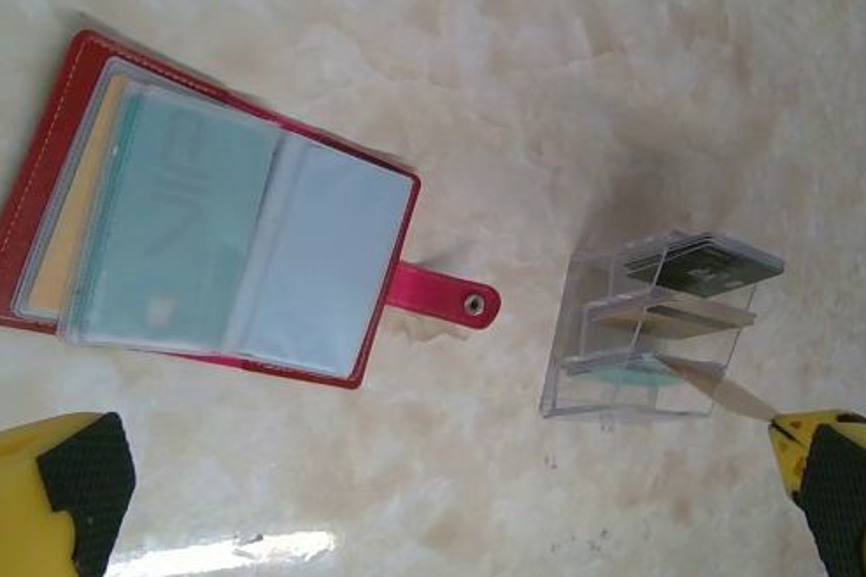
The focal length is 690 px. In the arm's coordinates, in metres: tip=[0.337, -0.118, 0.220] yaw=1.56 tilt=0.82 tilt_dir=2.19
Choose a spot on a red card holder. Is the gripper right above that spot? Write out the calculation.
Red card holder: pixel (28, 239)
Going straight down, the gripper lands at: (103, 290)
Offset right in the image ≈ -0.022 m
Offset up in the image ≈ 0.019 m
Image right, in the arm's axes = (cos(yaw), sin(yaw)) = (cos(1.56), sin(1.56)) = (0.011, 1.000)
Image up, in the arm's axes = (-sin(yaw), cos(yaw)) = (-1.000, 0.011)
Move = offset right · image right + offset up · image up = -0.022 · (0.011, 1.000) + 0.019 · (-1.000, 0.011) = (-0.019, -0.022) m
Goal = tip + move = (0.337, -0.118) + (-0.019, -0.022) = (0.318, -0.140) m
Distance to move = √((-0.019)² + (-0.022)²) = 0.029 m
Lined up (within 0.02 m)? 0.029 ≥ 0.02, so no
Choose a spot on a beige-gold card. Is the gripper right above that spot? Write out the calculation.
Beige-gold card: pixel (90, 169)
Going straight down, the gripper lands at: (103, 290)
Offset right in the image ≈ -0.003 m
Offset up in the image ≈ 0.043 m
Image right, in the arm's axes = (cos(yaw), sin(yaw)) = (cos(1.56), sin(1.56)) = (0.011, 1.000)
Image up, in the arm's axes = (-sin(yaw), cos(yaw)) = (-1.000, 0.011)
Move = offset right · image right + offset up · image up = -0.003 · (0.011, 1.000) + 0.043 · (-1.000, 0.011) = (-0.043, -0.003) m
Goal = tip + move = (0.337, -0.118) + (-0.043, -0.003) = (0.294, -0.121) m
Distance to move = √((-0.043)² + (-0.003)²) = 0.043 m
Lined up (within 0.02 m)? 0.043 ≥ 0.02, so no
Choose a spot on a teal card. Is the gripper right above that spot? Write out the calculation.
Teal card: pixel (176, 211)
Going straight down, the gripper lands at: (103, 290)
Offset right in the image ≈ 0.025 m
Offset up in the image ≈ 0.028 m
Image right, in the arm's axes = (cos(yaw), sin(yaw)) = (cos(1.56), sin(1.56)) = (0.011, 1.000)
Image up, in the arm's axes = (-sin(yaw), cos(yaw)) = (-1.000, 0.011)
Move = offset right · image right + offset up · image up = 0.025 · (0.011, 1.000) + 0.028 · (-1.000, 0.011) = (-0.028, 0.025) m
Goal = tip + move = (0.337, -0.118) + (-0.028, 0.025) = (0.309, -0.093) m
Distance to move = √((-0.028)² + 0.025²) = 0.038 m
Lined up (within 0.02 m)? 0.038 ≥ 0.02, so no
